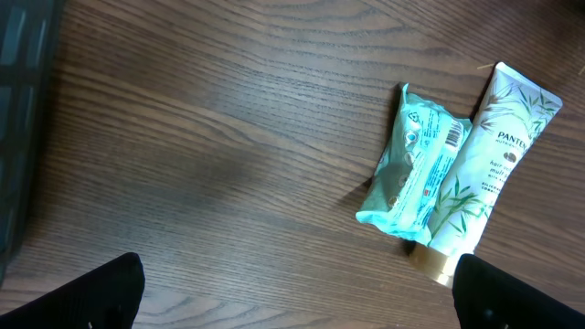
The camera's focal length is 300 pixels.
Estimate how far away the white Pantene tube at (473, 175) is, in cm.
29.0
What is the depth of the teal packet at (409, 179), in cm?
26.3
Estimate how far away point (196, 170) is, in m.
0.237
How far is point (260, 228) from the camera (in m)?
0.261
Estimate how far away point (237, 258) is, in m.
0.262
